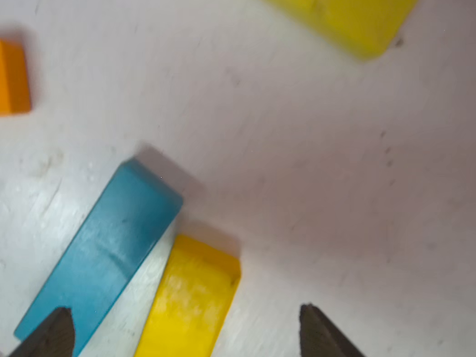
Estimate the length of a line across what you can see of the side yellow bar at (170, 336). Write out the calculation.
Actual size: about 2.9 cm
Opposite edges: (144, 327), (211, 351)
Size in pixels = sqrt((211 - 144)^2 + (351 - 327)^2) = 71 px
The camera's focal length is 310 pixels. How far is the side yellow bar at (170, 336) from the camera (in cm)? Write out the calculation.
Distance = focal length * actual size / size in pixels = 310 * 2.9 / 71 = 12.7 cm
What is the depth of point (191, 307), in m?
0.126
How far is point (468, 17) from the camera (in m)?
0.116
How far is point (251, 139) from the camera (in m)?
0.127
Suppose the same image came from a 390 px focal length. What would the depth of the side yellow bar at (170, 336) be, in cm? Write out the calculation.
Distance = focal length * actual size / size in pixels = 390 * 2.9 / 71 = 15.9 cm
